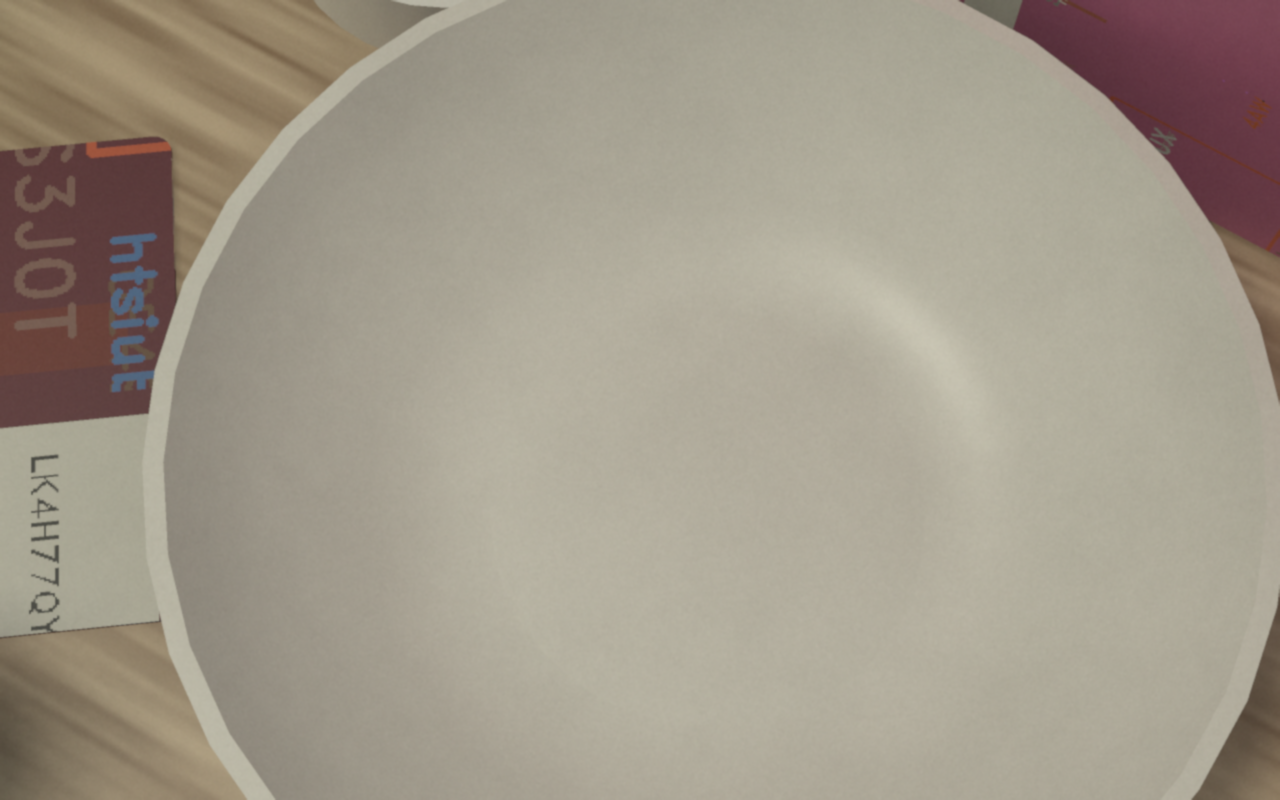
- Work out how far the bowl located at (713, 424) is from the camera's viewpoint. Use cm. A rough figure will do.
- About 33 centimetres.
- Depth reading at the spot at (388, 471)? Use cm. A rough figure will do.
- About 32 centimetres.
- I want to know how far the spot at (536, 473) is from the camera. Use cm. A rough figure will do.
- About 32 centimetres.
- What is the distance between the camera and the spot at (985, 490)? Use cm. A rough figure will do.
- About 32 centimetres.
